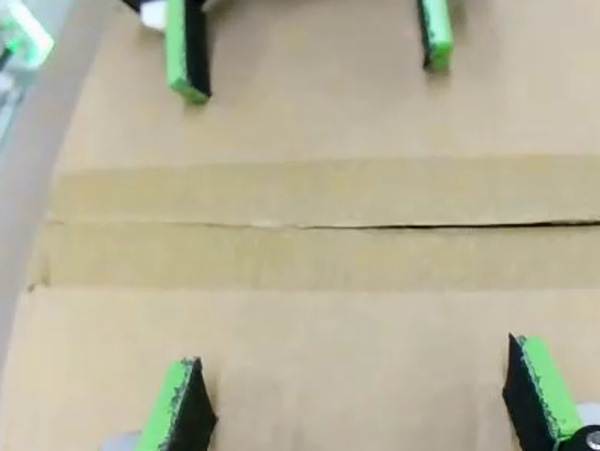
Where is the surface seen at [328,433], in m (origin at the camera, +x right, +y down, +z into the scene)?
(0.007, 0.058, 0.149)

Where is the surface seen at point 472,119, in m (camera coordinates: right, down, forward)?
(0.061, -0.038, 0.189)

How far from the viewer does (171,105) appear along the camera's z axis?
215 millimetres

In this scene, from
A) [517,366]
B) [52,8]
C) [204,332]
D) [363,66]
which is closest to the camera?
[517,366]

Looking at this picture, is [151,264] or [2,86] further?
[2,86]

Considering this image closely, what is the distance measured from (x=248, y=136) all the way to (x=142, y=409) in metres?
0.10

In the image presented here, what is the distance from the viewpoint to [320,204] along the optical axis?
18.4 cm

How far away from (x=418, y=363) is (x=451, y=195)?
0.06 meters

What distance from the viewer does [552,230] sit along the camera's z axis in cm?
16.5

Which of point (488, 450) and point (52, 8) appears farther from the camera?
point (52, 8)

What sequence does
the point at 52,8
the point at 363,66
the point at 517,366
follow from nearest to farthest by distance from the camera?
the point at 517,366 → the point at 363,66 → the point at 52,8

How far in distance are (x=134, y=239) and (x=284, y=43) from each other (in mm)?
100

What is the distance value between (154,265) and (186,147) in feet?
0.16

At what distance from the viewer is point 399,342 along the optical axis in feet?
0.52

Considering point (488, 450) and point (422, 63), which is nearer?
point (488, 450)

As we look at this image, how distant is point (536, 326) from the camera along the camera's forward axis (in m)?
0.15

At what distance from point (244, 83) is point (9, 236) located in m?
0.22

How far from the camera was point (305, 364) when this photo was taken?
6.28 inches

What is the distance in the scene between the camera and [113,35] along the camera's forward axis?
9.61 inches

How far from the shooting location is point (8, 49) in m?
0.59

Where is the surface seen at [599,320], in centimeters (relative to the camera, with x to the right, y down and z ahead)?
(9.0, 2.9, 14.9)

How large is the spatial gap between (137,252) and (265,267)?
4.7 cm

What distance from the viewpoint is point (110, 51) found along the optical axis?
239 millimetres
